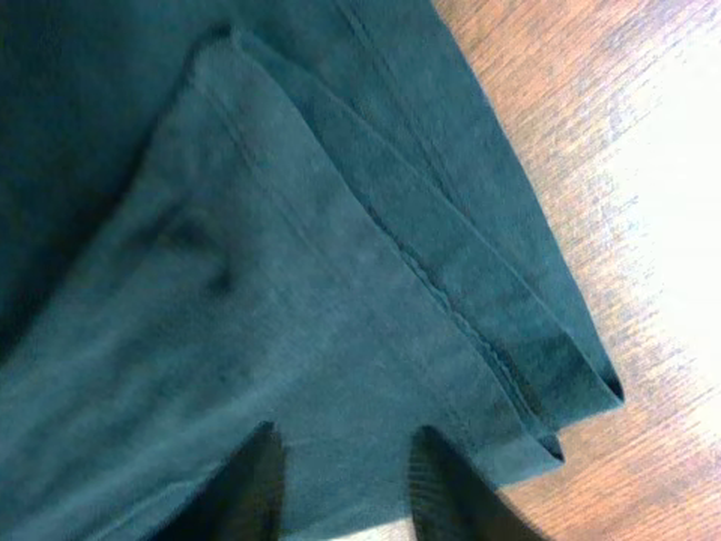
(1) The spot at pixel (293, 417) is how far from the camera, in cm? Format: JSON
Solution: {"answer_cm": 20.3}
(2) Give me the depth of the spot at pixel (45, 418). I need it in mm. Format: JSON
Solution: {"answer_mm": 225}
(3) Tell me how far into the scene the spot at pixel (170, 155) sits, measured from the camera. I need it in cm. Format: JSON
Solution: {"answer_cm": 17.2}
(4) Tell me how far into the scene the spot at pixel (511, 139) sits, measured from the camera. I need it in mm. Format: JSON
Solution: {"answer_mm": 154}
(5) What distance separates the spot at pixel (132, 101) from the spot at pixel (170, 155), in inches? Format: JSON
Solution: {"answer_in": 0.9}
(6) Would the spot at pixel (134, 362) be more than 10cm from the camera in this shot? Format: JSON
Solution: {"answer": true}
